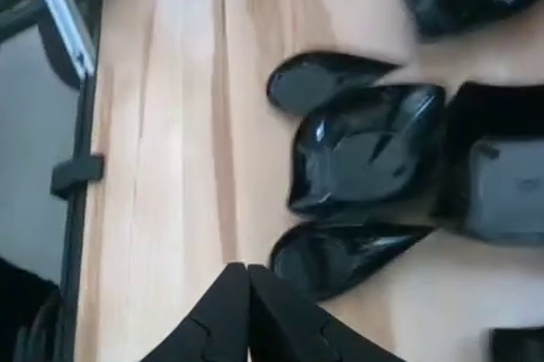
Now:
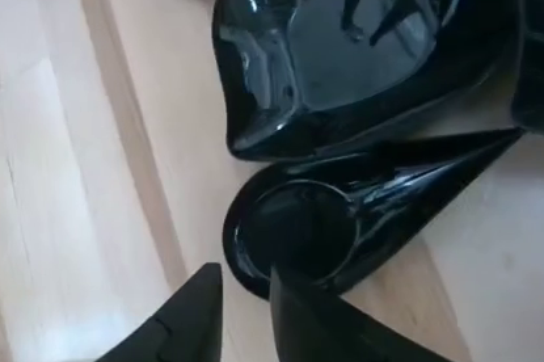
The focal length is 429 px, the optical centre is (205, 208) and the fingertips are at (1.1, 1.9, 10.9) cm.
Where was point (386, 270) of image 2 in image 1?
[361, 291]
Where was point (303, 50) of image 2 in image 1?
[339, 165]
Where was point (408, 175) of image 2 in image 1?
[377, 240]
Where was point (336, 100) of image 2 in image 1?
[351, 196]
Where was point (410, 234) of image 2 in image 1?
[371, 273]
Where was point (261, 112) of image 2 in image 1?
[311, 193]
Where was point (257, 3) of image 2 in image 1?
[322, 137]
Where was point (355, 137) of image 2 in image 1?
[360, 211]
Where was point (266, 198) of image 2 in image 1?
[301, 240]
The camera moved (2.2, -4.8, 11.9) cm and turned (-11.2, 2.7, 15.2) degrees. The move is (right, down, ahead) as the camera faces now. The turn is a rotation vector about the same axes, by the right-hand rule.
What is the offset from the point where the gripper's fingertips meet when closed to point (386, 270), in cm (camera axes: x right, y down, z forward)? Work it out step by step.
Match in image 1: (361, 291)
Lens distortion: small
With the camera's turn undone = (361, 291) rotated by (11.2, -2.7, -15.2) degrees = (342, 167)
Disparity in y = 167 - 270 = -103 px
Pixels from centre = 167 - 208 = -41 px
Depth = (focal length * move down - pixels from centre * move ahead) / disparity = (429 * (-4.8) - (-41) * 11.9) / (-103) = (-2059.2 - (-487.9)) / (-103) = -1571.3 / (-103) = 15.3 cm
Right of the camera = (x - centre x) * depth / focal length = (386 - 205) * 15.3 / 429 = 6.5 cm
Down from the camera = (y - centre y) * depth / focal length = (270 - 208) * 15.3 / 429 = 2.2 cm
Offset = (right, down, depth) - fingertips = (6.5, 2.2, 15.3) - (1.1, 1.9, 10.9) = (5.4, 0.3, 4.4) cm
Would closing now pinch that exact spot? no
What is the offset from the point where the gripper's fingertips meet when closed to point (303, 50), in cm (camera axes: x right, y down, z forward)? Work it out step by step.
Match in image 1: (339, 165)
Lens distortion: small, but the parallax is too slight for a reliable depth
Depth ~ 13.2 cm
Right of the camera = (x - centre x) * depth / focal length = (303 - 205) * 13.2 / 429 = 3.0 cm
Down from the camera = (y - centre y) * depth / focal length = (50 - 208) * 13.2 / 429 = -4.9 cm
Offset = (right, down, depth) - fingertips = (3.0, -4.9, 13.2) - (1.1, 1.9, 10.9) = (1.9, -6.8, 2.3) cm
Would closing now pinch that exact spot? no
